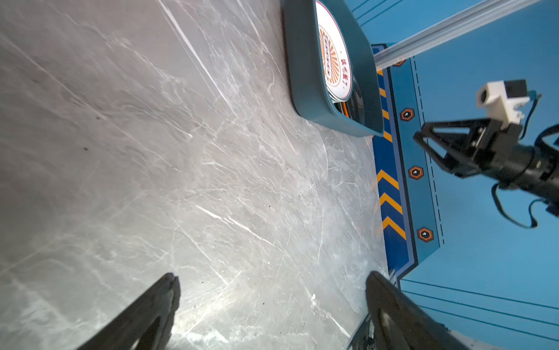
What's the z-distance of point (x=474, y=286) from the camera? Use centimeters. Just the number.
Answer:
58.3
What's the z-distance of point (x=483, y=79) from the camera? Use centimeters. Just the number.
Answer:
58.5
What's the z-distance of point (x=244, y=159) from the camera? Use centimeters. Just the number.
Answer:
25.0
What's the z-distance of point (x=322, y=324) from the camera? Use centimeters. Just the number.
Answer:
33.5
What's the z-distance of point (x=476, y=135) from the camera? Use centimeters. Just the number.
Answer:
28.9
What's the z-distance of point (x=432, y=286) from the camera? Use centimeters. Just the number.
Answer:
64.5
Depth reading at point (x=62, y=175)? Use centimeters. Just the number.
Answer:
13.1
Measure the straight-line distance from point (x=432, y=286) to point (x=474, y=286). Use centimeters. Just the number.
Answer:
10.1
